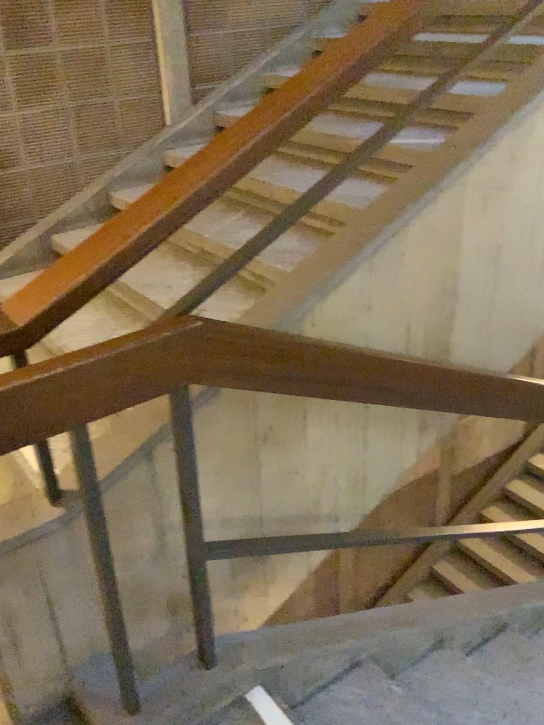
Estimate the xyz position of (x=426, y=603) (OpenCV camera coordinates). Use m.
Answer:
(0.46, 0.72, 2.12)

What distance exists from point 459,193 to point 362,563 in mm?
1172

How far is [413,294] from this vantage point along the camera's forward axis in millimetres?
1826

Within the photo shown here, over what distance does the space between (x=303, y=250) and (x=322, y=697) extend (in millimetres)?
1507

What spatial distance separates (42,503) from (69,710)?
1.68 ft

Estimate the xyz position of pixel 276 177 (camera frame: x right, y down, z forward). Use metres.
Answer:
(0.02, -0.76, 2.92)

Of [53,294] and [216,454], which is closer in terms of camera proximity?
[53,294]

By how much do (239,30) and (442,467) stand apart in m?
2.76

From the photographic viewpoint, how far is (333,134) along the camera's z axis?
9.98ft

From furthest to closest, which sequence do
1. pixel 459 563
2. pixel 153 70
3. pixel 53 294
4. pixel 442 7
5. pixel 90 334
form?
pixel 153 70 > pixel 90 334 > pixel 459 563 > pixel 442 7 > pixel 53 294

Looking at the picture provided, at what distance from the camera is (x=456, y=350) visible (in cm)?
202

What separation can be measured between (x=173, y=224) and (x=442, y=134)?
1638 millimetres

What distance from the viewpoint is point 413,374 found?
1.62 m

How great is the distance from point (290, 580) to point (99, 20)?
2754 millimetres

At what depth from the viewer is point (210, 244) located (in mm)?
2952

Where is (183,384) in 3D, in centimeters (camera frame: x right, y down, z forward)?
(-16, 4, 126)

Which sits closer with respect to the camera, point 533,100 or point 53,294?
point 53,294

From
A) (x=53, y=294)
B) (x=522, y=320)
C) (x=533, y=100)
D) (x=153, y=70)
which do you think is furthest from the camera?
(x=153, y=70)

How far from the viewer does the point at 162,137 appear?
3452 millimetres

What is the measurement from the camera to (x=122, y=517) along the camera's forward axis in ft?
4.99

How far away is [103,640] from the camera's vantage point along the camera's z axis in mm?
1598

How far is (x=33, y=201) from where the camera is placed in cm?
343

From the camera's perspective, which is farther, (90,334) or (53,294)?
(90,334)
